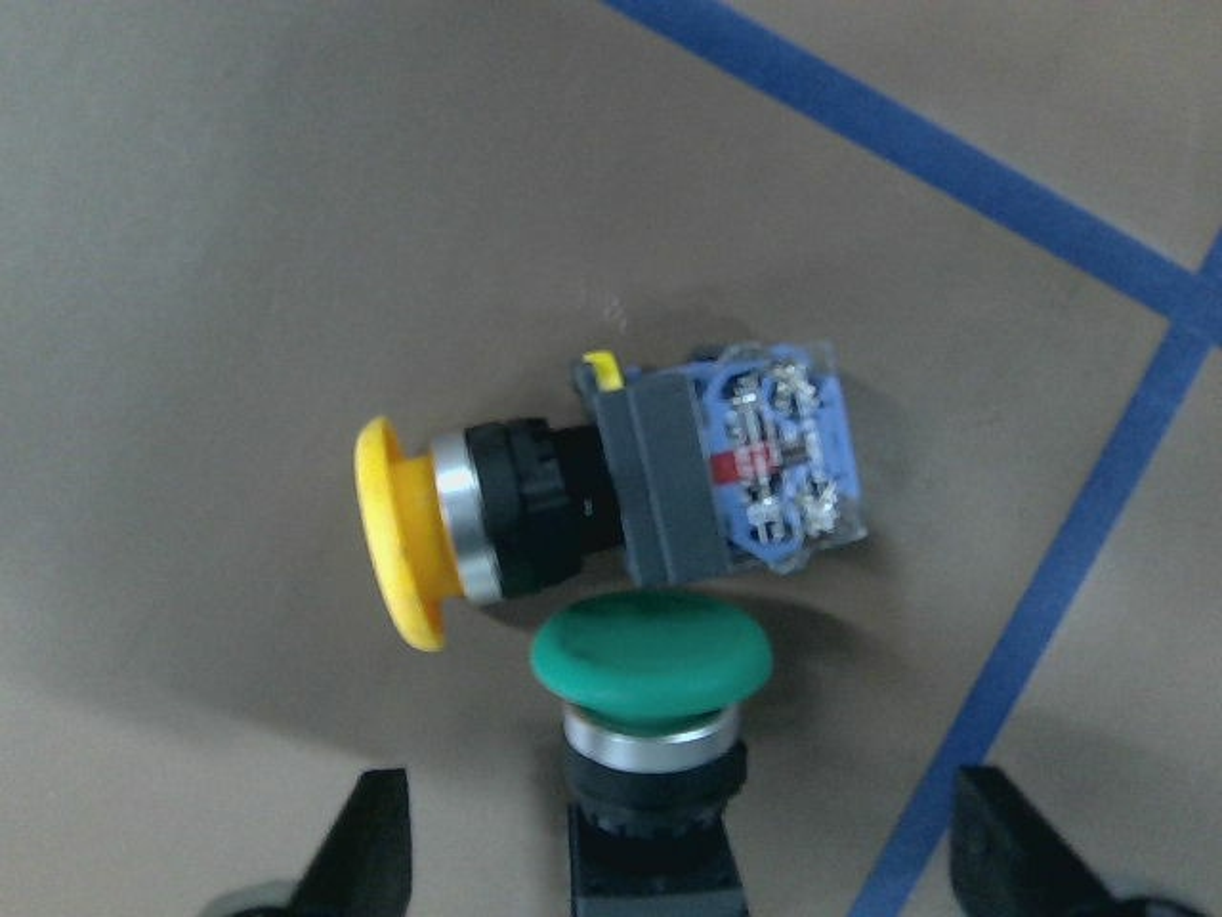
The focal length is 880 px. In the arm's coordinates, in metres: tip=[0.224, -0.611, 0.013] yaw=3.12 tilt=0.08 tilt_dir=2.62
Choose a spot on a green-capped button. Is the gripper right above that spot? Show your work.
Green-capped button: at (634, 658)
Where the gripper would land: (684, 779)
Error right in the image ≈ -0.011 m
Error up in the image ≈ 0.032 m
Image right, in the arm's axes = (cos(yaw), sin(yaw)) = (cos(3.12), sin(3.12)) = (-1.000, 0.022)
Image up, in the arm's axes = (-sin(yaw), cos(yaw)) = (-0.022, -1.000)
Move = error right * image right + error up * image up = -0.011 * (-1.000, 0.022) + 0.032 * (-0.022, -1.000) = (0.010, -0.032) m
Goal = tip + move = (0.224, -0.611) + (0.010, -0.032) = (0.234, -0.643) m
Distance to move = sqrt(0.010^2 + (-0.032)^2) = 0.034 m
Lined up (within 0.02 m)? 0.034 >= 0.02, so no
